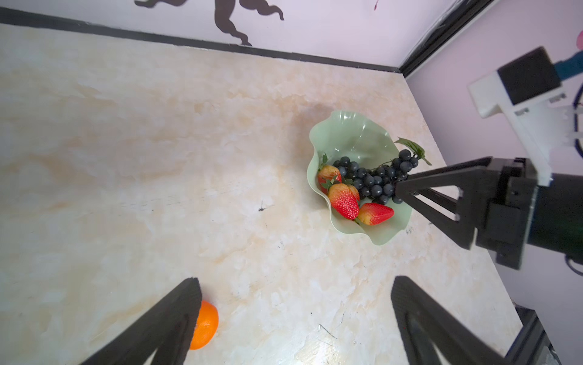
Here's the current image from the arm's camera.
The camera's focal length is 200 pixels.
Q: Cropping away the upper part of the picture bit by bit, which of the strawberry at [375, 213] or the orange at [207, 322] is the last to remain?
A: The orange.
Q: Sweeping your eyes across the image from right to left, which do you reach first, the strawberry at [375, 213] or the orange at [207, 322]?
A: The strawberry.
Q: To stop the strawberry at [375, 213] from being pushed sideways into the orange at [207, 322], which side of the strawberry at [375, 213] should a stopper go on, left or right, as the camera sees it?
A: Left.
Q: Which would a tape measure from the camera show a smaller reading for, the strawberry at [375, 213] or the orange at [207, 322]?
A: The orange.
